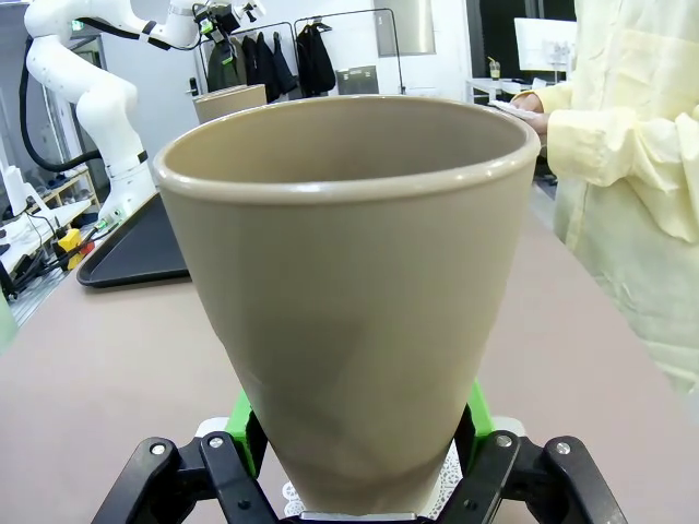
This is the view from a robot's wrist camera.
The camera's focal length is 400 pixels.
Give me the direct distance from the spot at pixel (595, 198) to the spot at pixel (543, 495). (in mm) 496 mm
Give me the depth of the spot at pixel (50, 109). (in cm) 257.0 cm
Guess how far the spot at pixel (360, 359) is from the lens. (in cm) 6.8 cm
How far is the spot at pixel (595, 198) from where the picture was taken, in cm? 46.0 cm
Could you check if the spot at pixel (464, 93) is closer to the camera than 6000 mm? yes
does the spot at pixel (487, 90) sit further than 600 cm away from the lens no
